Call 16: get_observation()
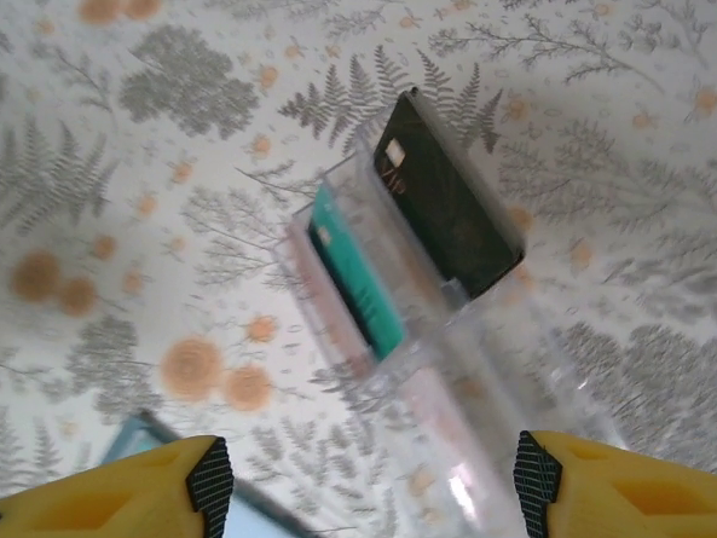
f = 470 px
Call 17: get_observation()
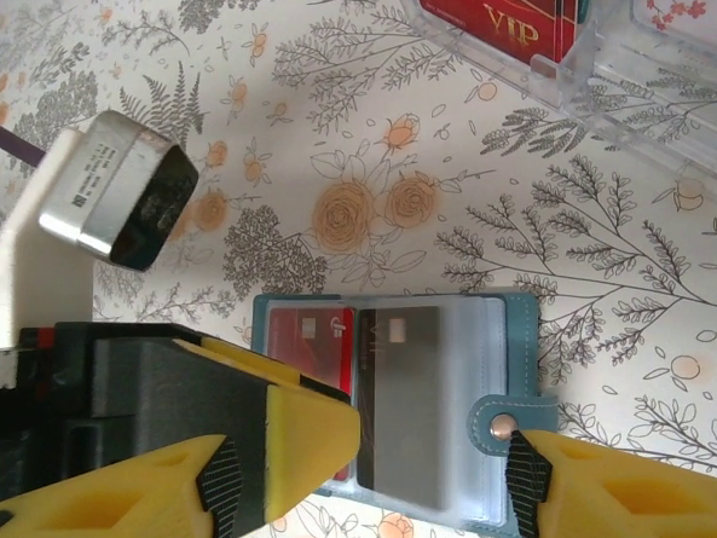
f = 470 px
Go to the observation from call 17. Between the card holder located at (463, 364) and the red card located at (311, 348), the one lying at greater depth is the red card.
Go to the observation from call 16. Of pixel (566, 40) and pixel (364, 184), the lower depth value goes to pixel (364, 184).
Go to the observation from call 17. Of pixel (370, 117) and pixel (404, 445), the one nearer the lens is pixel (404, 445).
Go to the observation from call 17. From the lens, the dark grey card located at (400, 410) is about 219 mm away.
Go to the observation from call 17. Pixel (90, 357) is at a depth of 127 mm.
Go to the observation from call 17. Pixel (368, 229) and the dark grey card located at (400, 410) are 95 mm apart.
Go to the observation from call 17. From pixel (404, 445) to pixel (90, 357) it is 141 mm.
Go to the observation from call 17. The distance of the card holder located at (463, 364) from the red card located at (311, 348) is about 83 mm.
